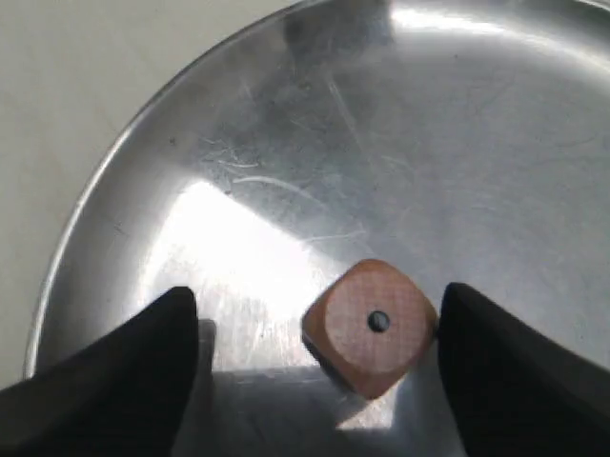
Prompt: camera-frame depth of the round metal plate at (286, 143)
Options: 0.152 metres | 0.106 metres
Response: 0.152 metres

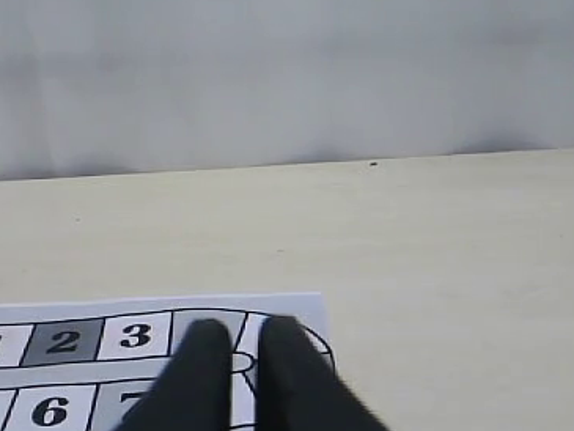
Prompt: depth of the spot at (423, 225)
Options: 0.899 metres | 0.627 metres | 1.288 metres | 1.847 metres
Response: 0.627 metres

